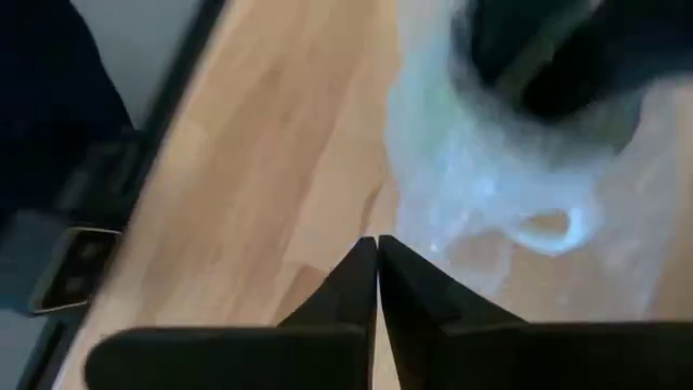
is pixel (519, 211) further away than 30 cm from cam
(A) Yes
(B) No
B
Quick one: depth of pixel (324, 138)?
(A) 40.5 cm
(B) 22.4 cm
B
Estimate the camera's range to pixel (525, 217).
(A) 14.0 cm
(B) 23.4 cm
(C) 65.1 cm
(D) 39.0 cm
B
